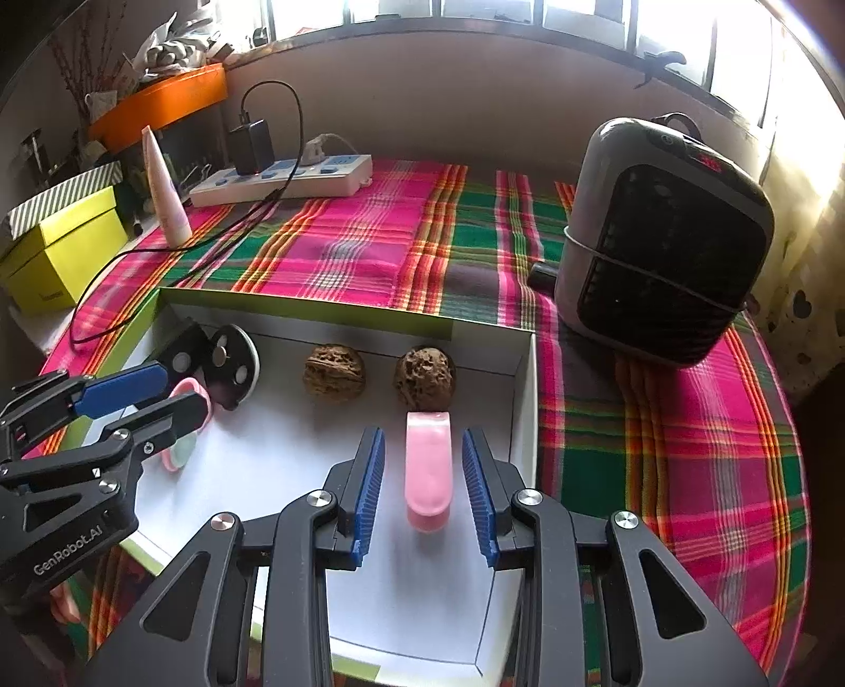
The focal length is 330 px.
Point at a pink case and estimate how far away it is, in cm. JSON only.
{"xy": [428, 470], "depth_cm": 11.3}
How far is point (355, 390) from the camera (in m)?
0.147
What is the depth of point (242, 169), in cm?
31.4
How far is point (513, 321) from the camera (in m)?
0.194
